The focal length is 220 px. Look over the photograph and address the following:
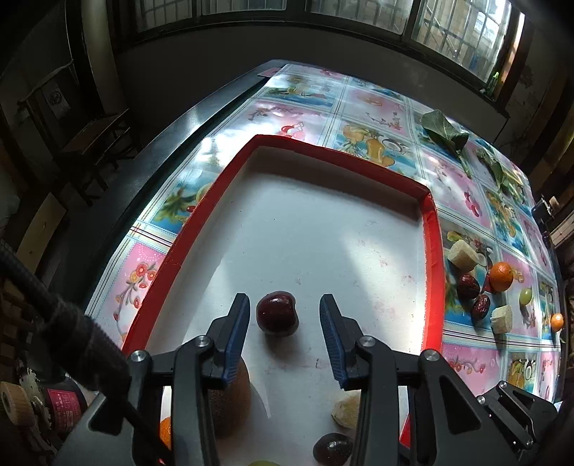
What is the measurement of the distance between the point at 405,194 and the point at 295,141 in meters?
0.13

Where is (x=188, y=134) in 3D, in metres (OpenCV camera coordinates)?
(-0.128, -0.143, 0.249)

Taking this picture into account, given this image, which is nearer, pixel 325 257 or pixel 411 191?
pixel 325 257

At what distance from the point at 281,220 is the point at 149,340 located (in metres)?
0.15

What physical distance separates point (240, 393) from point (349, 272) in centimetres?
12.1

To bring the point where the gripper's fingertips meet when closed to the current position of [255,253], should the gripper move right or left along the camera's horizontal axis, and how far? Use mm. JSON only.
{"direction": "left", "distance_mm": 23}

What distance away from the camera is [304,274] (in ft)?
0.56

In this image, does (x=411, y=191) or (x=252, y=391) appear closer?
(x=252, y=391)

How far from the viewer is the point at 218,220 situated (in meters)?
0.18

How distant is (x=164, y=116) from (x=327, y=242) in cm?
171.4

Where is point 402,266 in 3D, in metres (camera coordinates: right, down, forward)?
(0.106, 0.022, 0.179)

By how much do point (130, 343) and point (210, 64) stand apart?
143.4 centimetres

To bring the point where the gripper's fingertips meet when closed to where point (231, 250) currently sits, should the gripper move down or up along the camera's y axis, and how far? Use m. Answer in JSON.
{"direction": "up", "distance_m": 0.029}

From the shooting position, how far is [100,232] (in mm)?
168

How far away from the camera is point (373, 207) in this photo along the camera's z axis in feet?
0.69

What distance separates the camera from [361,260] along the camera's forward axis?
179 millimetres

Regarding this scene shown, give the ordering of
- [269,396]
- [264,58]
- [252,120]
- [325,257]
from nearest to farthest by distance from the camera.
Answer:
1. [269,396]
2. [325,257]
3. [252,120]
4. [264,58]

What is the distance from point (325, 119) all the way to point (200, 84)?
49.34 inches

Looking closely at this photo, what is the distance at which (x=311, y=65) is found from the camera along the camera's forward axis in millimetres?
451

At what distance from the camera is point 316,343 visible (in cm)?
14.3

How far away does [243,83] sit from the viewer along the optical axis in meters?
0.35

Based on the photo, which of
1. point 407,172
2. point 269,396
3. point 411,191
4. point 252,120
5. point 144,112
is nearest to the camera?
point 269,396

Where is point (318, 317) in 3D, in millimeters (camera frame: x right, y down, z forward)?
(25, 55, 153)

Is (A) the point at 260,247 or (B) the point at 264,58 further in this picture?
(B) the point at 264,58

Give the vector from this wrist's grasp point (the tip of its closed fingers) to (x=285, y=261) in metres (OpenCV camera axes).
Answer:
(0.001, -0.020, 0.044)

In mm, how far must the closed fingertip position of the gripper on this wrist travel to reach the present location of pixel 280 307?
6

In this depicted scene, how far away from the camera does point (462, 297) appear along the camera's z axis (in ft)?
0.56
